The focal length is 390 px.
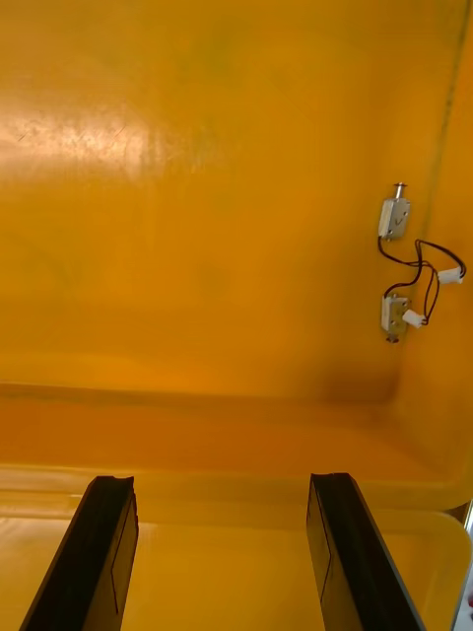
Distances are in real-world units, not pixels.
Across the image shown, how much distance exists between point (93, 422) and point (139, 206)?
0.120 meters

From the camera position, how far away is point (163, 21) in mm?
186

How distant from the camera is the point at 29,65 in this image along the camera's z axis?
18.9cm

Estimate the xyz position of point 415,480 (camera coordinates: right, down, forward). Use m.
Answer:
(0.089, 0.082, 0.180)

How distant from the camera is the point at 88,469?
0.576 ft

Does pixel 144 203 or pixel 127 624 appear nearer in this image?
pixel 144 203

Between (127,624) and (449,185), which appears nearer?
(449,185)

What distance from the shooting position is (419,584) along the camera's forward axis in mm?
201

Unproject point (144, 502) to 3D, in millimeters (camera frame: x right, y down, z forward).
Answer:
(-39, 92, 180)

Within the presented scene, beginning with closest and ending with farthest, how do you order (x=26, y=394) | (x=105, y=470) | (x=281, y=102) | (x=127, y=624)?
(x=105, y=470) → (x=281, y=102) → (x=26, y=394) → (x=127, y=624)

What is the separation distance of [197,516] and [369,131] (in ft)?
0.690

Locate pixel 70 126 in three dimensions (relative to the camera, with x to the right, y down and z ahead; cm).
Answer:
(-8.0, -9.2, 19.7)

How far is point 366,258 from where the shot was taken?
0.217m

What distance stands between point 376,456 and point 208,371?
0.102m

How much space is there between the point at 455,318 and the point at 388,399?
7.4cm

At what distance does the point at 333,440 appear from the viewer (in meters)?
0.208

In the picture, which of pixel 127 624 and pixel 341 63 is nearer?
pixel 341 63

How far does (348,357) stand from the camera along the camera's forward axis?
0.232 metres

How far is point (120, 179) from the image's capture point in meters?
0.204

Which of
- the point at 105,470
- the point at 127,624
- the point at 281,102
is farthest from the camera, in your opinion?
the point at 127,624

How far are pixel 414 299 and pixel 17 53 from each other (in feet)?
0.806

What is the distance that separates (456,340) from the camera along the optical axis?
185mm

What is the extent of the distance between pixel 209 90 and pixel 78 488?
0.665 feet
